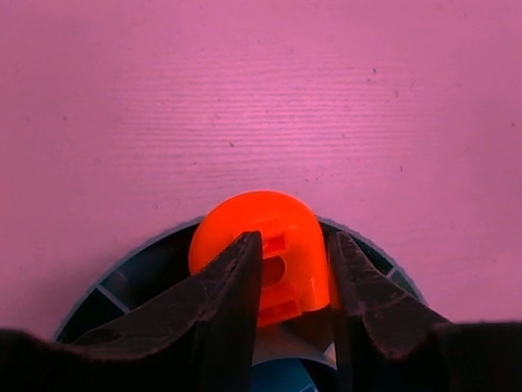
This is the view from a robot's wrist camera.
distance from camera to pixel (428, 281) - 29 centimetres
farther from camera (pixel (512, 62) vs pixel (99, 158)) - pixel (512, 62)
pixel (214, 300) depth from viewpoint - 9 centimetres
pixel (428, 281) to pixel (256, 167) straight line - 12 centimetres
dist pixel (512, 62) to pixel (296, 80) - 15 centimetres
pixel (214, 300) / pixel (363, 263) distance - 4 centimetres
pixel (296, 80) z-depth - 27 centimetres
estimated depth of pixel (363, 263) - 11 centimetres
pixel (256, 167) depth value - 27 centimetres
